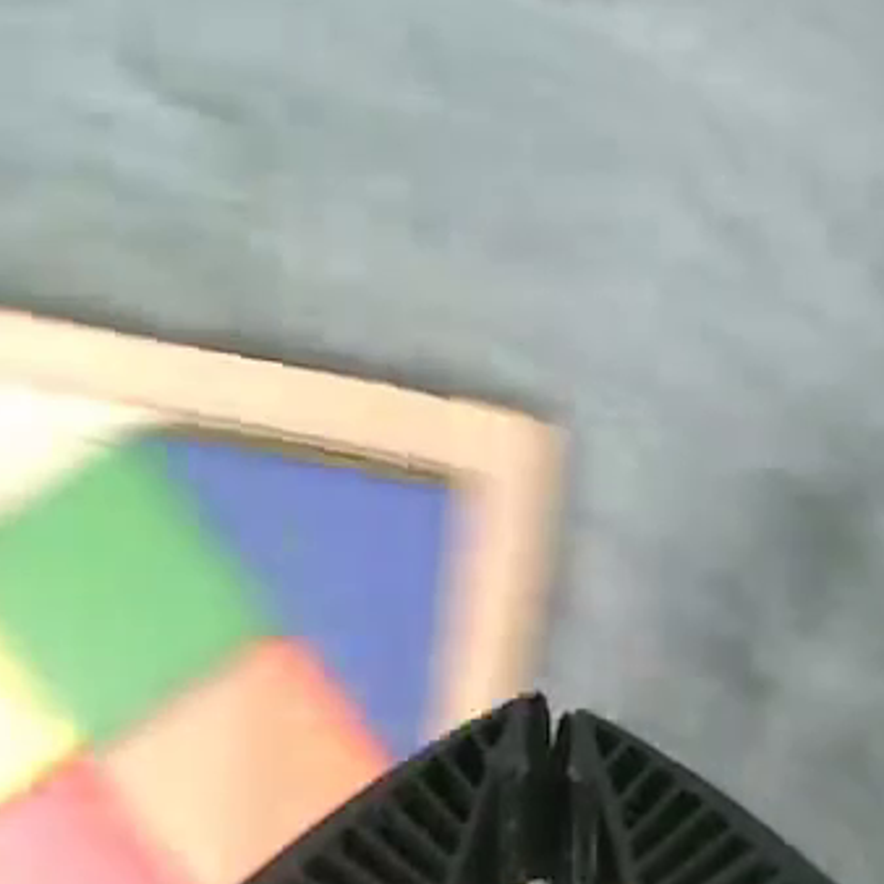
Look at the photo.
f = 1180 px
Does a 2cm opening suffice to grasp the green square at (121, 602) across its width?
no
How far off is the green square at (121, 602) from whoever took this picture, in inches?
7.1in
